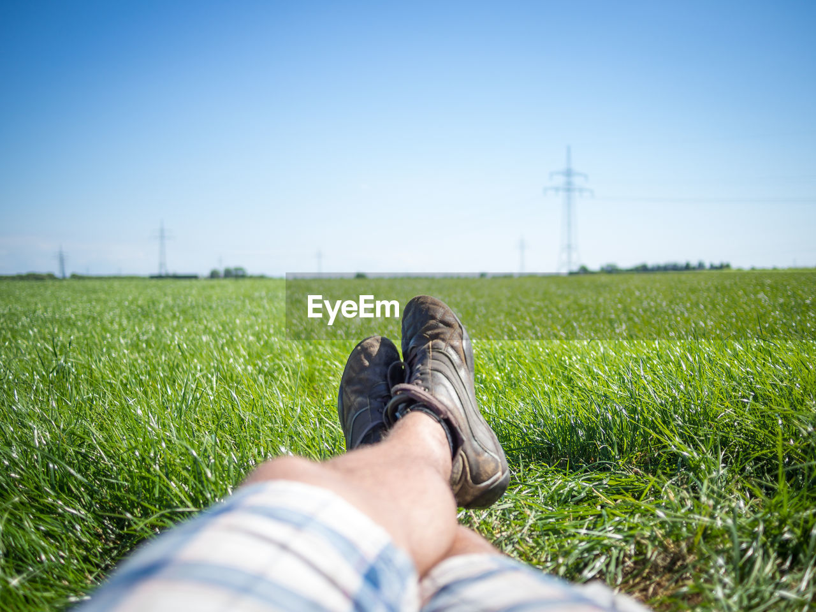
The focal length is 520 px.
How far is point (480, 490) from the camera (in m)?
0.565
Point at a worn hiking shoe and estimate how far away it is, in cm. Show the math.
Position in the image: (449, 398)
Edge pixels: (413, 299), (486, 506)
Span in pixels = √((486 − 413)² + (506 − 299)²) = 219 px
Physical span ≈ 28.0 cm
Depth = focal length × physical span ÷ span in pixels = 520 × 28.0 ÷ 219 = 66.5 cm
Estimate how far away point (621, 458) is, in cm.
65.2
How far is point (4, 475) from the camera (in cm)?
57.9
